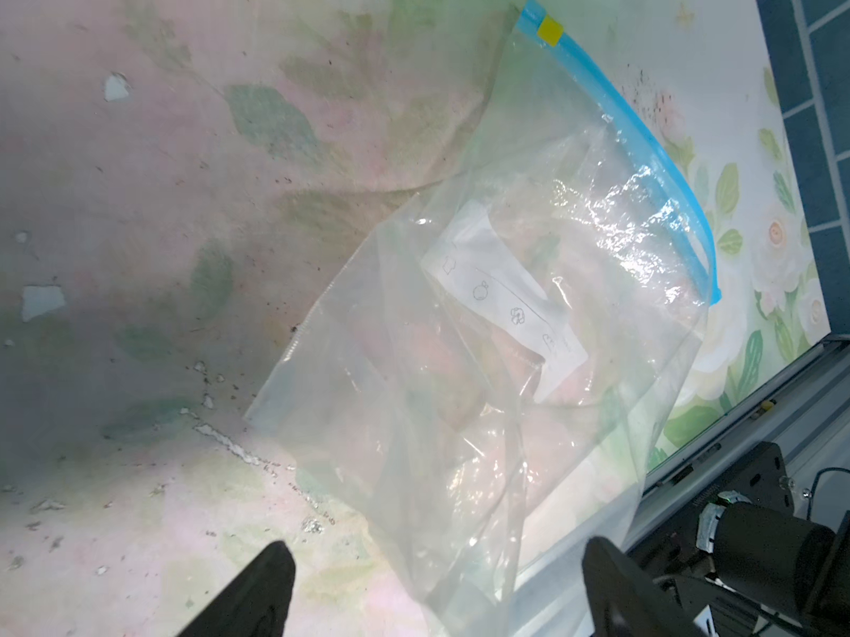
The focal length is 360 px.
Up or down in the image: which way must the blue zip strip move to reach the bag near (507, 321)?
down
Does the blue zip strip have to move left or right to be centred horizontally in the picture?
left
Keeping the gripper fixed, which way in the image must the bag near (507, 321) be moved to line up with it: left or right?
left
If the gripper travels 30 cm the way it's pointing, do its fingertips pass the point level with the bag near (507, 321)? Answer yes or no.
yes
